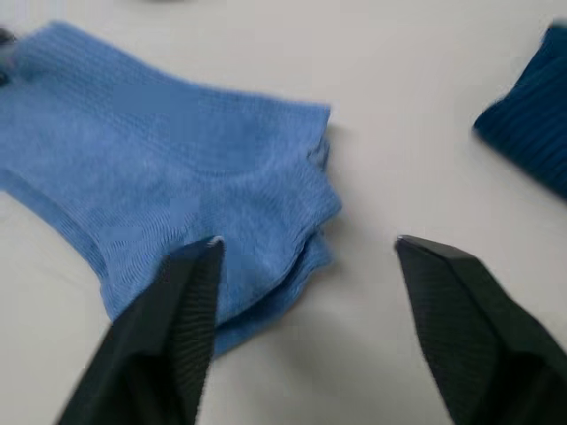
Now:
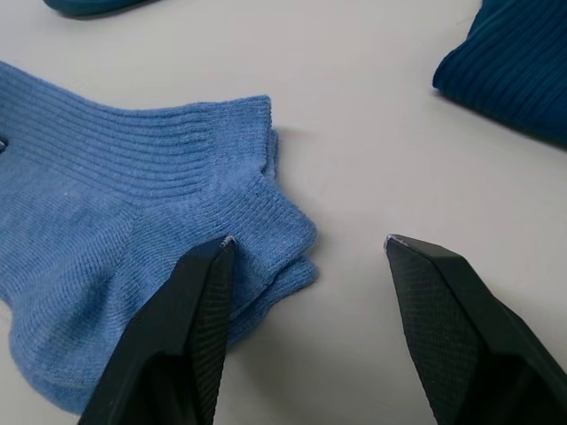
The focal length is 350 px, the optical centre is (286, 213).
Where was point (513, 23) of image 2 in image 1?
[565, 80]
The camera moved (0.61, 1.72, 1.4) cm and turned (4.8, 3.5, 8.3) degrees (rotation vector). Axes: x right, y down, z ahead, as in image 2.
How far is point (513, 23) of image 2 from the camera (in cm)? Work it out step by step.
Match in image 1: (565, 80)
Lens distortion: small
Without the rotation = (565, 80) rotated by (-4.8, -3.5, -8.3) degrees = (506, 83)
Parallax in y = 83 − 23 = 60 px
Pixels from centre = 83 − 213 = -130 px
Depth = (focal length × move down − pixels from centre × move ahead) / parallax = (350 × 1.72 − (-130) × 1.4) / 60 = (602 − (-182)) / 60 = 784 / 60 = 13.1 cm
